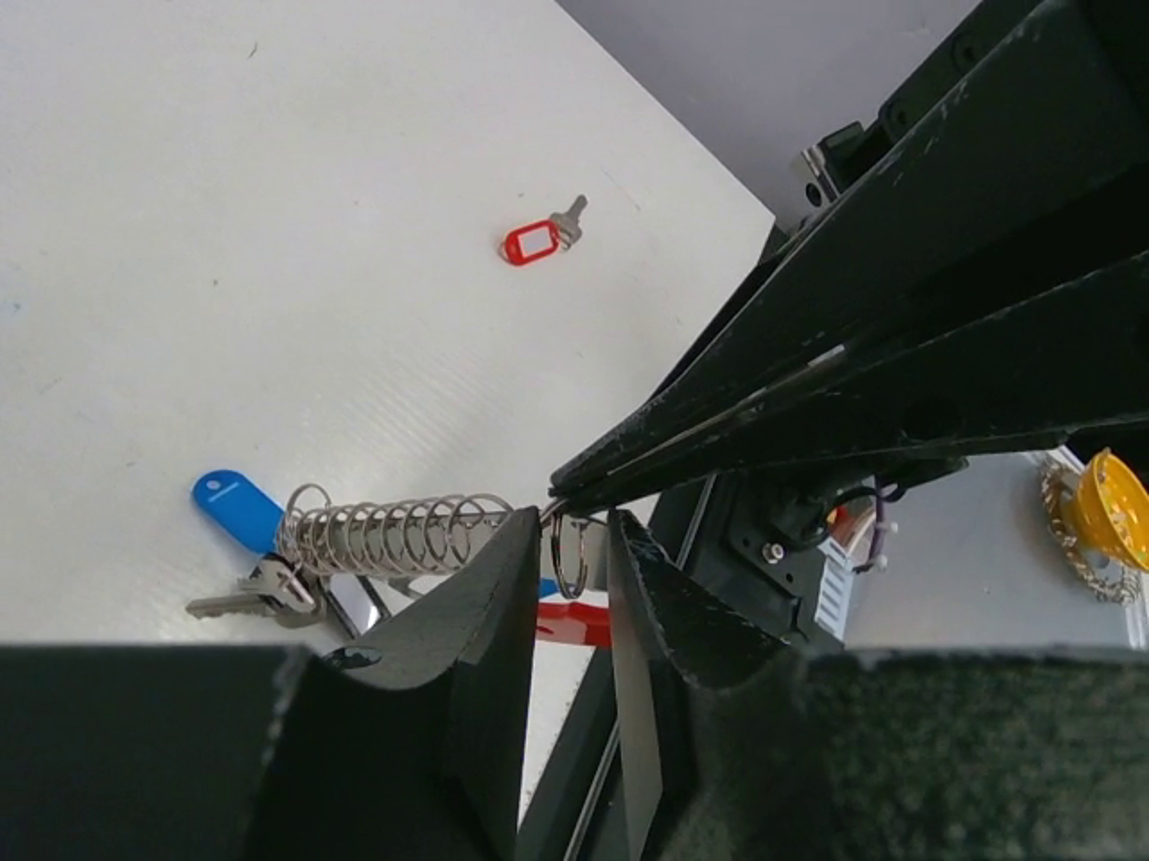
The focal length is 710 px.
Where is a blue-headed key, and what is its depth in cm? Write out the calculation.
Location: (225, 504)
Edge pixels: (203, 476), (276, 540)
Size in pixels = √((276 − 203)² + (540 − 476)²) = 97 px
Physical size ≈ 4.2 cm
Distance from the camera = focal length × physical size / size in pixels = 710 × 4.2 / 97 = 30.7 cm
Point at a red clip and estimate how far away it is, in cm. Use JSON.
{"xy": [578, 621], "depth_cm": 23.9}
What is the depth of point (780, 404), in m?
0.126
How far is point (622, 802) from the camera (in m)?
0.079
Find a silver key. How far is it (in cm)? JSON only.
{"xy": [254, 598], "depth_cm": 28.4}
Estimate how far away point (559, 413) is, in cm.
41.8
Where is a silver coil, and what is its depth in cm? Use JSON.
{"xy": [397, 531], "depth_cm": 20.8}
